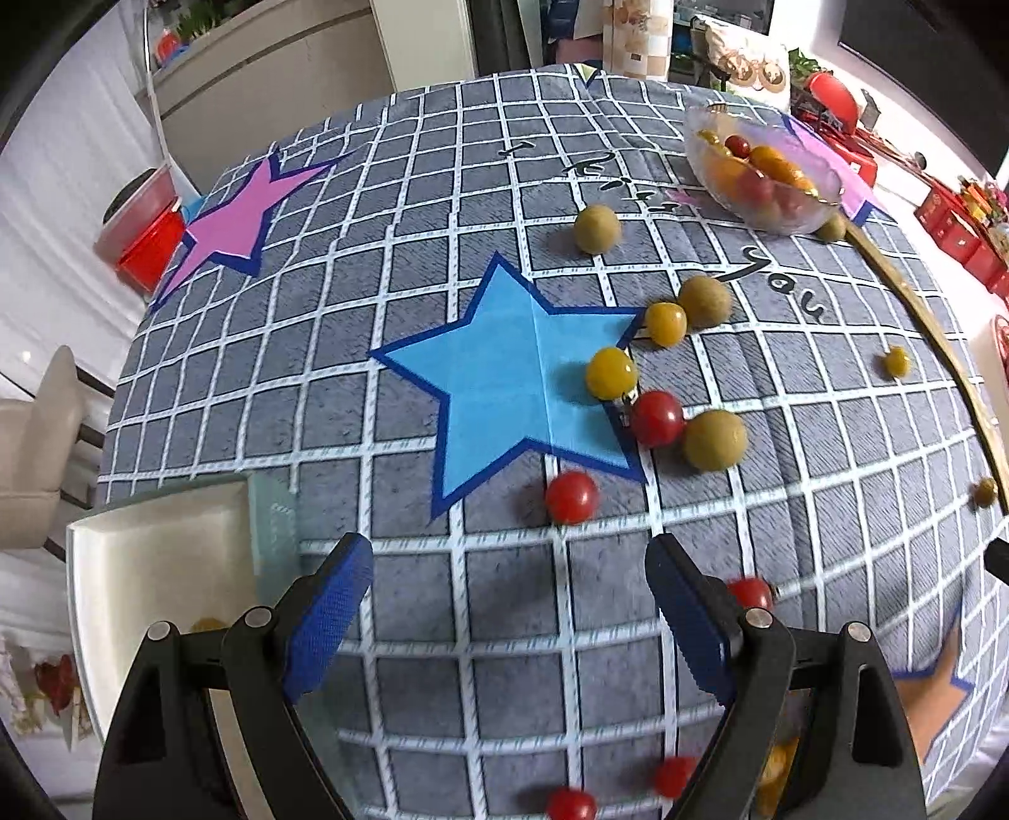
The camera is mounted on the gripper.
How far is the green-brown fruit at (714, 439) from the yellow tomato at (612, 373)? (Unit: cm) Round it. 5 cm.
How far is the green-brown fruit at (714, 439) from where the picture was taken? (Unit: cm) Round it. 13 cm.
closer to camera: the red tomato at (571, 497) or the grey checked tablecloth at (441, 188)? The red tomato.
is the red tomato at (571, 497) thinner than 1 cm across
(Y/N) N.
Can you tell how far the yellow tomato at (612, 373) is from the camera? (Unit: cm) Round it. 15 cm.
